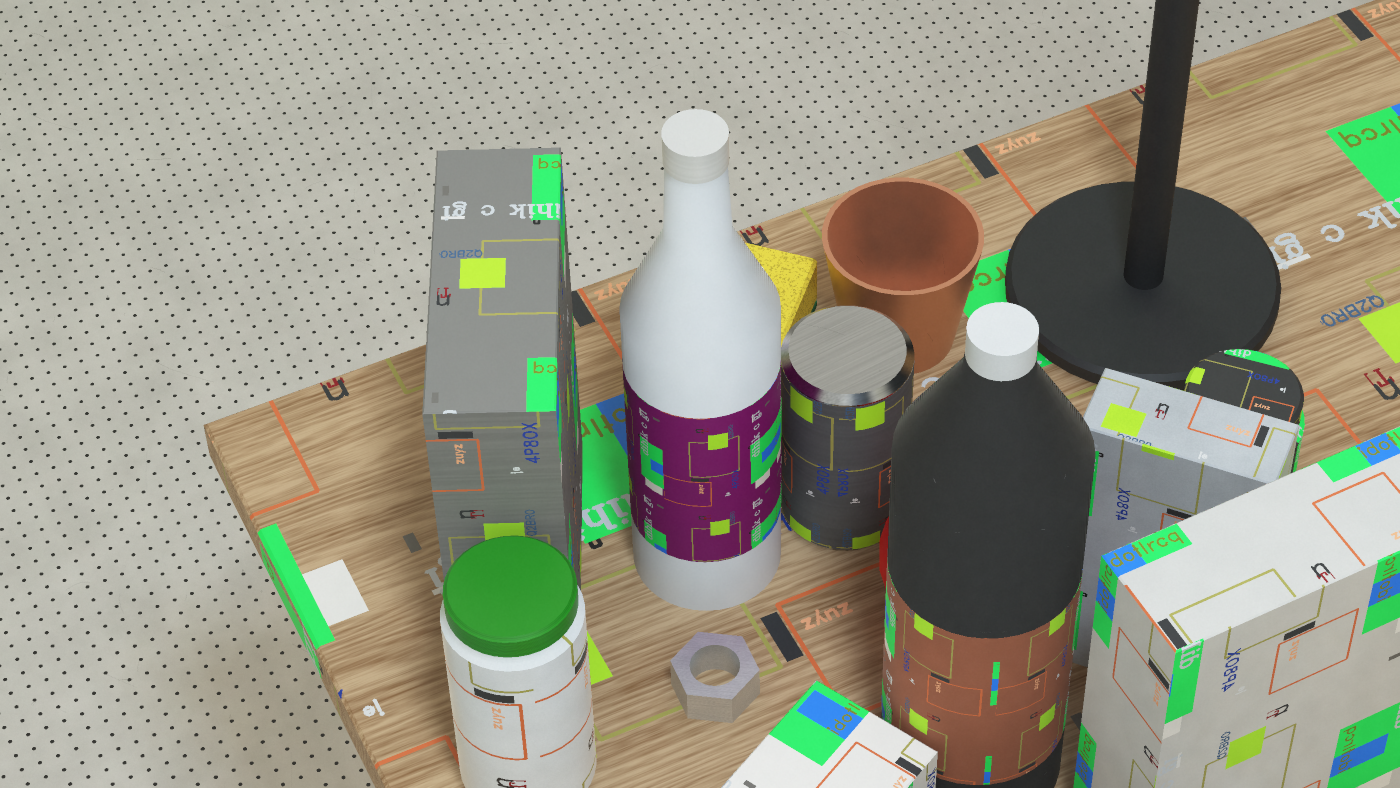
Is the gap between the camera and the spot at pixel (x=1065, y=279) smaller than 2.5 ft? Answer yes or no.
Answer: No
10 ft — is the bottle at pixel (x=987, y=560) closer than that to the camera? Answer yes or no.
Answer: Yes
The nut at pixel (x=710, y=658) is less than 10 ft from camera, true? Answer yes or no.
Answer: Yes
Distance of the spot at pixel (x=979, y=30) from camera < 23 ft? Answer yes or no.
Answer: Yes
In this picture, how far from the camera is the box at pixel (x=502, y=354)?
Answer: Seen from the camera, the box at pixel (x=502, y=354) lies at a depth of 4.8 ft.
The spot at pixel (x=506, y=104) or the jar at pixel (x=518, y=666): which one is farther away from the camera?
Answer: Seen from the camera, of the spot at pixel (x=506, y=104) and the jar at pixel (x=518, y=666) the further one is the spot at pixel (x=506, y=104).
